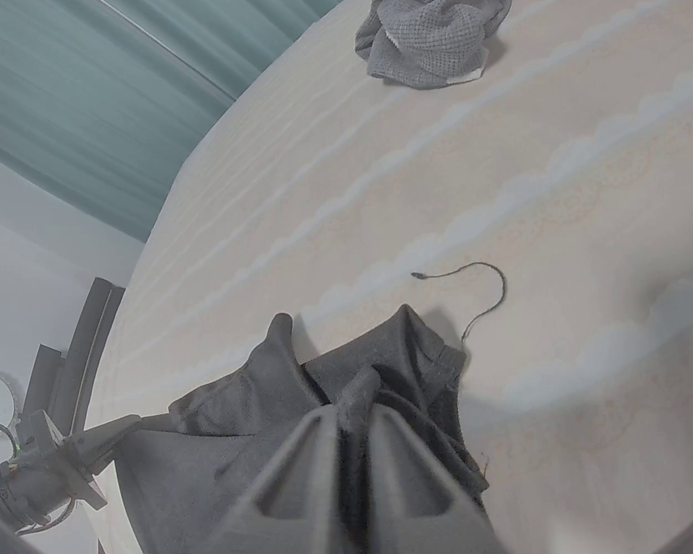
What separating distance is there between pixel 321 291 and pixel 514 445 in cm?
12.9

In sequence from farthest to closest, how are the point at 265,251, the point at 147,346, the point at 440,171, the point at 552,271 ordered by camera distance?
the point at 147,346, the point at 265,251, the point at 440,171, the point at 552,271

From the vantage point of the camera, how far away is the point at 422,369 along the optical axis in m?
0.11

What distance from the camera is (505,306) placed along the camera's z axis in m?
0.10

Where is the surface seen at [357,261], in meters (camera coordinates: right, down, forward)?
(0.006, -0.009, 0.166)

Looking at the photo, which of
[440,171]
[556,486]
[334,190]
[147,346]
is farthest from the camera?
[147,346]

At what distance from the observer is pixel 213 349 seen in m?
0.24

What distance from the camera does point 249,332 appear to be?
0.21 metres

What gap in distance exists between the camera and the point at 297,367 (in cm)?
14.3

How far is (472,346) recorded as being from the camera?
0.347 ft

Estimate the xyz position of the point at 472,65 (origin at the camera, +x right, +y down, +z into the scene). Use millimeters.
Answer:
(86, -141, 154)

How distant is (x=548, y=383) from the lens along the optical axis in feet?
0.27

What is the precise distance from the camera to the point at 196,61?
1069mm

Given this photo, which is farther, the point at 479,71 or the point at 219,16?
the point at 219,16

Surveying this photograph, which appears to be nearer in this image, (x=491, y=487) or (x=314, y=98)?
(x=491, y=487)

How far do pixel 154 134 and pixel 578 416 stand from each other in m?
1.97

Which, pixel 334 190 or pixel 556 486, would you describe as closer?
pixel 556 486

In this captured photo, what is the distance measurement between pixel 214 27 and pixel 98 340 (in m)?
2.13

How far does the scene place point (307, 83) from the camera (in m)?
0.41

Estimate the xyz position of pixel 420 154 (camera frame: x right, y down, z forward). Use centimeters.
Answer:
(4.6, -7.6, 16.7)

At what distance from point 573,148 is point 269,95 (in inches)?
25.92

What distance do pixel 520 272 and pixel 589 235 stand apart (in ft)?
0.10

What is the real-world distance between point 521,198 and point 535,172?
15 mm
